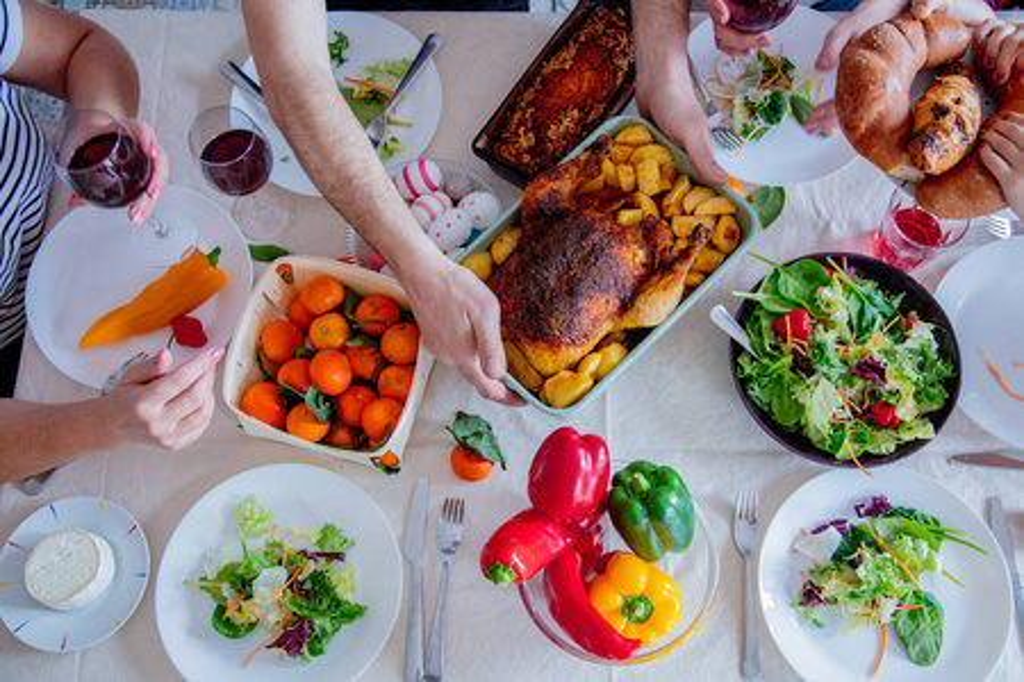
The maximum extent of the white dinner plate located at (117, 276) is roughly 26 cm.
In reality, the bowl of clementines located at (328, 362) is 22 cm wide.
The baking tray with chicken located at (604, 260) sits 101 cm from the camera.
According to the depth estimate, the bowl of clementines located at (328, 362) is 102 cm from the camera.
